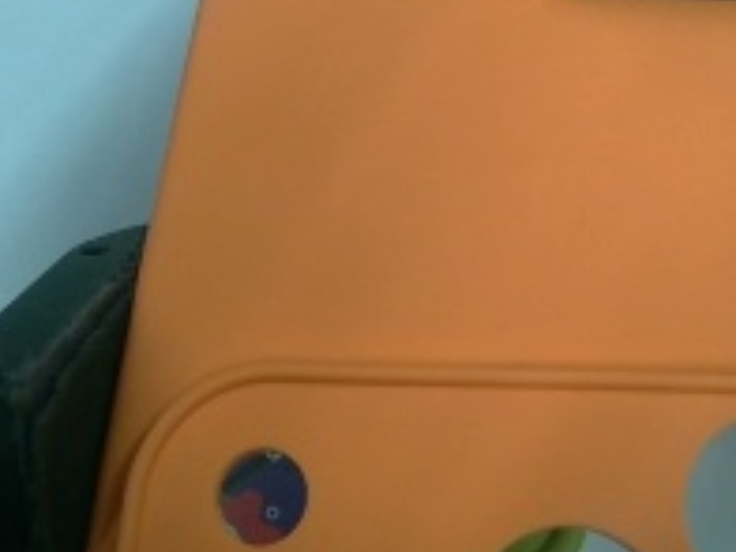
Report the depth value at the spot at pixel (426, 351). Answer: Approx. 7.7 centimetres.
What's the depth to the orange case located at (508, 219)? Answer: Approx. 8.1 centimetres.
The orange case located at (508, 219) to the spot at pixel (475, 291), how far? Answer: Approx. 0.8 centimetres.
